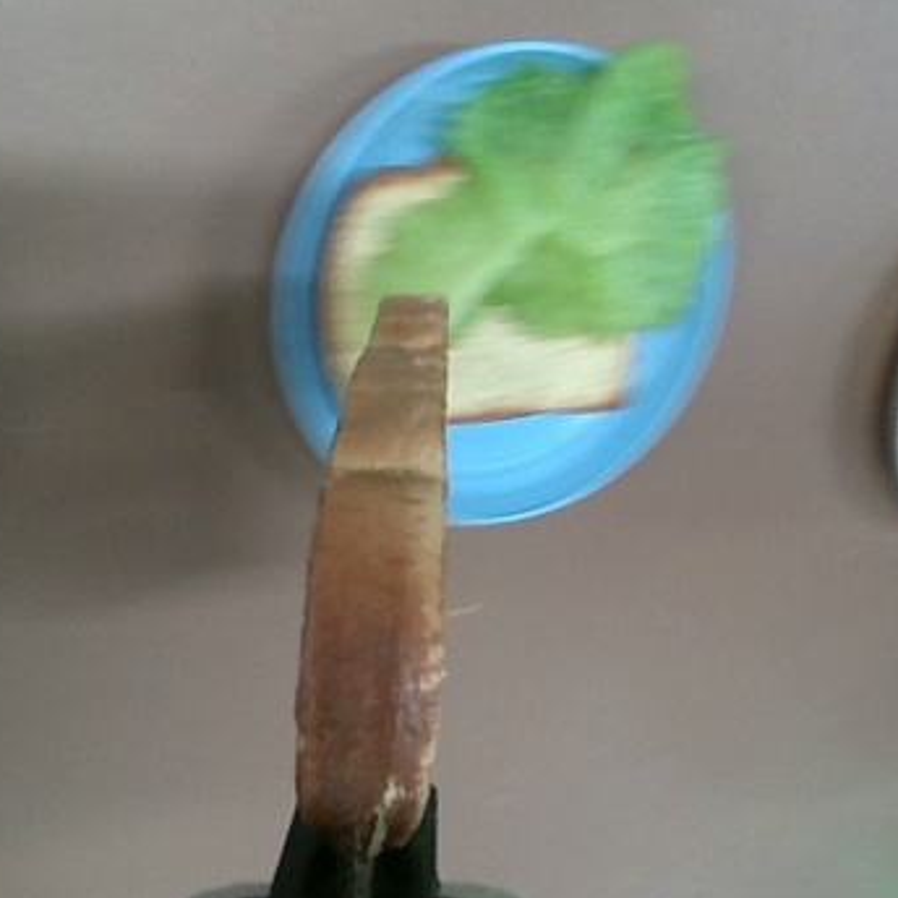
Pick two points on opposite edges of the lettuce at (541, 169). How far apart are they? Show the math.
Physical size ≈ 10.5 cm
Opposite edges: (541, 69), (541, 335)
Size in the image = 335 - 69 = 266 px
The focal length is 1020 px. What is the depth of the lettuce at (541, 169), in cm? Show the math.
Distance from the camera = focal length * physical size / size in the image = 1020 * 10.5 / 266 = 40.3 cm
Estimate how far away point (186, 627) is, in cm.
43.9
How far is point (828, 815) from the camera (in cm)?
69.1
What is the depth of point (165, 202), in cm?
37.0
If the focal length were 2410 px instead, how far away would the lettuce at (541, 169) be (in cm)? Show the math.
Distance from the camera = focal length * physical size / size in the image = 2410 * 10.5 / 266 = 95.1 cm
